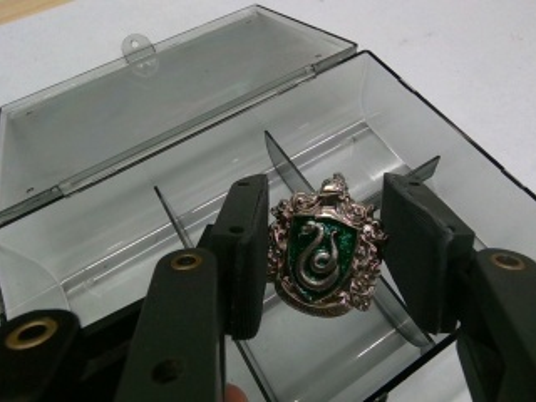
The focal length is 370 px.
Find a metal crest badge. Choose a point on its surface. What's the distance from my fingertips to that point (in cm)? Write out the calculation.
Where the fingertips would meet: pixel (332, 207), depth ≈ 11.2 cm
Metal crest badge: pixel (327, 238), depth ≈ 8.9 cm
Forward = object depth - fingertip depth = 8.9 - 11.2 = -2.3 cm
Right of the fingertips ≈ -0.3 cm
Down from the fingertips ≈ 0.7 cm
Straight-line distance = sqrt(forward^2 + right^2 + down^2) = sqrt((-2.3)^2 + (-0.3)^2 + 0.7^2) = 2.4 cm
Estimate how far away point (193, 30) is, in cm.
26.1
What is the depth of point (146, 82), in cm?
23.8
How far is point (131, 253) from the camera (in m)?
0.180
